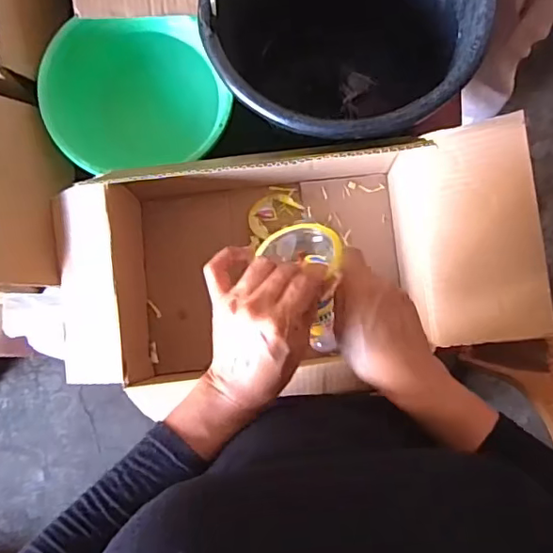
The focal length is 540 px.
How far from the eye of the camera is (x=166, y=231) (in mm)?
710

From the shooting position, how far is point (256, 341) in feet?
1.307

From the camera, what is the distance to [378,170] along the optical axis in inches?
28.24

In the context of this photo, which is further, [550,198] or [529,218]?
[550,198]

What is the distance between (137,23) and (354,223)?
35.7cm

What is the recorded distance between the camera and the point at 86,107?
0.665 metres

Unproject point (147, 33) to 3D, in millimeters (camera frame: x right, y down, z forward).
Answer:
(-154, -289, 654)

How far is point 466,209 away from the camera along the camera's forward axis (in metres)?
0.564

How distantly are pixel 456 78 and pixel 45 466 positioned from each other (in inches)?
51.43

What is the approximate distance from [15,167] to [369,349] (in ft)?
1.582

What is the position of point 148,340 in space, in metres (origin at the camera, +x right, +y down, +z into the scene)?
(-0.164, 0.082, 0.697)

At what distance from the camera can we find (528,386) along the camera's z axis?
105.2 cm

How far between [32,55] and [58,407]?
0.943 meters

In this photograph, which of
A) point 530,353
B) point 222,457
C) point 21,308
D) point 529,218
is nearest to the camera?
point 222,457

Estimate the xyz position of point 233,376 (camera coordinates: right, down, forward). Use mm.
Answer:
(-32, 76, 413)

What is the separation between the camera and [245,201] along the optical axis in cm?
71.3

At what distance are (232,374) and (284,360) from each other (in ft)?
0.143

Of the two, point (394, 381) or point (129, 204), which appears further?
point (129, 204)

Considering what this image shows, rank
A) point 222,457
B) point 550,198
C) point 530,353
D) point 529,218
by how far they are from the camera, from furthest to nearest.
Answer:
1. point 550,198
2. point 530,353
3. point 529,218
4. point 222,457

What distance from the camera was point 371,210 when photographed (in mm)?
720

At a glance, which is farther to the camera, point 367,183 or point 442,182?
point 367,183

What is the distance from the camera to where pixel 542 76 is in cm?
136.8

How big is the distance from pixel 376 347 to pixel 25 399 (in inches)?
47.42
